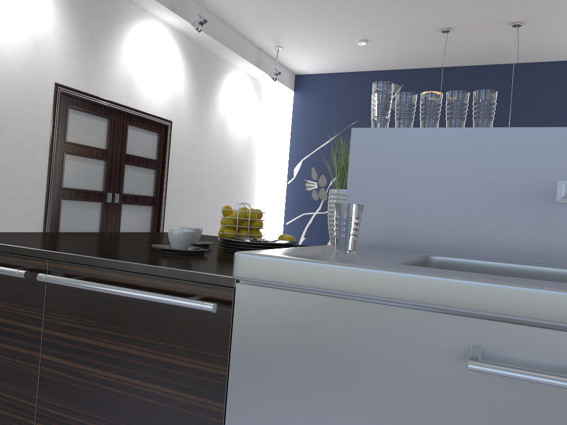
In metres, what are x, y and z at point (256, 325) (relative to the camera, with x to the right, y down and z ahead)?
(-0.05, 0.23, 0.99)

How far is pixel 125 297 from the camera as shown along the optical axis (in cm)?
113

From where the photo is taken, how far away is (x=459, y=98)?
1.53m

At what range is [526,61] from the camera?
7155 mm

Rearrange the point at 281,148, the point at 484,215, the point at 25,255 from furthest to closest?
1. the point at 281,148
2. the point at 484,215
3. the point at 25,255

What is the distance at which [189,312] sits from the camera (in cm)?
105

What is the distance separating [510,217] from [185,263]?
94cm

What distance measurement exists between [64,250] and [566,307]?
1128 mm

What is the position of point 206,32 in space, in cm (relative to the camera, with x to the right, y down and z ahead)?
(-97, -229, 623)

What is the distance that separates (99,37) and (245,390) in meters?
4.93

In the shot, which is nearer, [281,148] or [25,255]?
[25,255]

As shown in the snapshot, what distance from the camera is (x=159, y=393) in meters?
1.08

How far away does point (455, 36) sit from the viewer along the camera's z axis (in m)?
6.43

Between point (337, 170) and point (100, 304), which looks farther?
point (337, 170)

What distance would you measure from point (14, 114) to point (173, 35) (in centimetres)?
249

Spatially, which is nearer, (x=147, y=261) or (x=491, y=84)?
(x=147, y=261)

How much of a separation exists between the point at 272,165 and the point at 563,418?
27.0 ft

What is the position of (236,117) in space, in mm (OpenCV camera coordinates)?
(-726, -1482, 7620)

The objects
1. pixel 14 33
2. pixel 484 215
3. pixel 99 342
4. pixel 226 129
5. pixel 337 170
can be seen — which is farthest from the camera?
pixel 226 129

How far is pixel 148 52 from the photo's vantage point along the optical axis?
5.71 meters

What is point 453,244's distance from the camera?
1.50m

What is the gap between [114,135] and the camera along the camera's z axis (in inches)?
211

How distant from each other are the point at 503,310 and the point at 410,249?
782 mm
